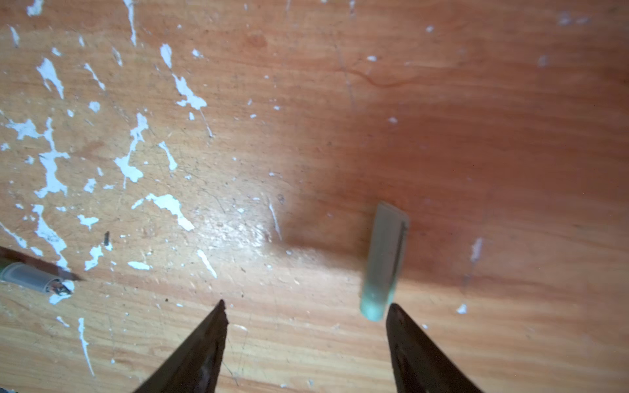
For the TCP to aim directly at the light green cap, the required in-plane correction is 4 cm right and 1 cm up.
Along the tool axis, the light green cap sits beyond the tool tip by 2 cm.
